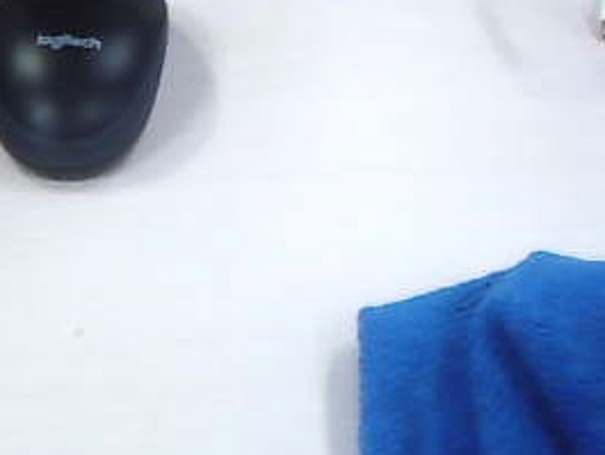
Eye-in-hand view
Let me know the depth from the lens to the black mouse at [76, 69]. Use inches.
12.4 in
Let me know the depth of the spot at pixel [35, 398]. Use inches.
10.2 in
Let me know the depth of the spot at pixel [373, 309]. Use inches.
10.8 in
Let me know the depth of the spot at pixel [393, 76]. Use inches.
15.3 in
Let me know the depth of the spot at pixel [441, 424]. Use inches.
10.0 in
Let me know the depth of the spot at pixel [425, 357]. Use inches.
10.3 in
